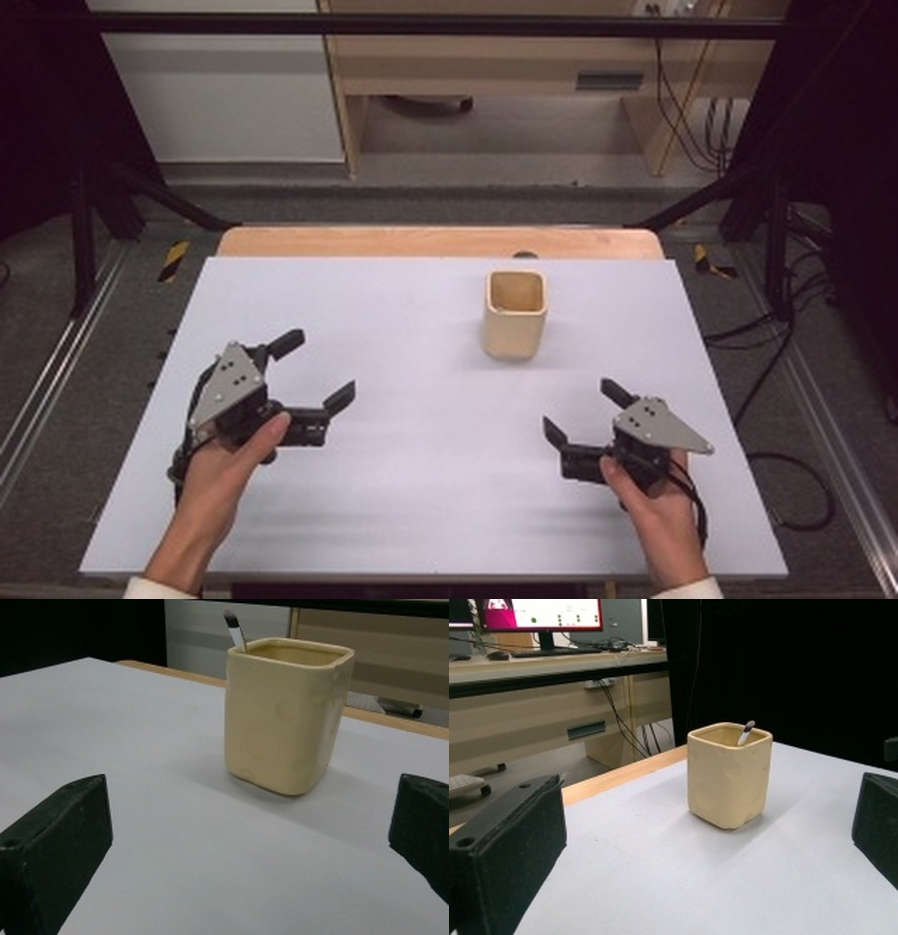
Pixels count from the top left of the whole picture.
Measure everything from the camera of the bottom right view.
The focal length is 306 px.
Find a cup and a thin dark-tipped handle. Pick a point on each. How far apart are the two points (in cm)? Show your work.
Cup: pixel (727, 774), depth ≈ 33.0 cm
Thin dark-tipped handle: pixel (745, 731), depth ≈ 31.0 cm
Difference across the image ≈ 4.7 cm
Depth difference = 33.0 − 31.0 = 2.0 cm
Total distance = √(difference across the image² + depth difference²) = √(4.7² + 2.0²) = 5.1 cm
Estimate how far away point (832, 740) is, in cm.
107.6
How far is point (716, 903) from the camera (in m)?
0.270
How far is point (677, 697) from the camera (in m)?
1.521
